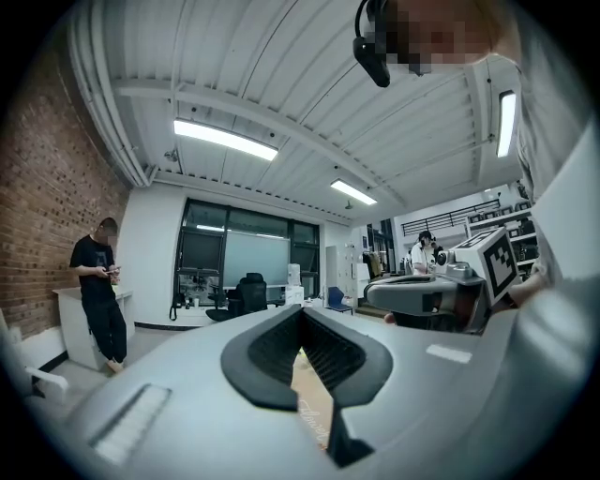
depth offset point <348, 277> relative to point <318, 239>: -0.68 meters.
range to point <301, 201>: 3.57 meters.
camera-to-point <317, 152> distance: 1.95 meters.
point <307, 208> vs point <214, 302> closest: Point <214, 302>.
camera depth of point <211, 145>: 1.69 meters.
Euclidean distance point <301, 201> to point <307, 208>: 0.38 meters.
